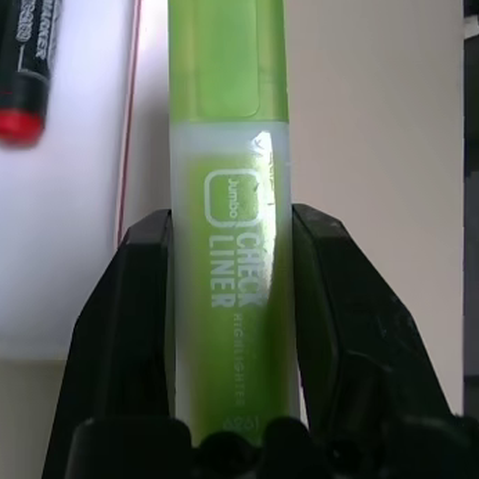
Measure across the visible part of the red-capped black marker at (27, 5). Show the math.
True span ≈ 1.5 cm
Opposite edges: (10, 3), (58, 10)
Span in the image = √((58 - 10)² + (10 - 3)²) = 49 px
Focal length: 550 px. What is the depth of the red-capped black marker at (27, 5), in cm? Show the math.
Distance from the camera = focal length × true span / span in the image = 550 × 1.5 / 49 = 16.8 cm
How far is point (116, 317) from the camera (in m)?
0.085
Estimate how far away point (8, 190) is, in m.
0.165
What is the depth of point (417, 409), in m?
0.070
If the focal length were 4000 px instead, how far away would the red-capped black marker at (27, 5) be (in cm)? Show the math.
Distance from the camera = focal length × true span / span in the image = 4000 × 1.5 / 49 = 122.4 cm
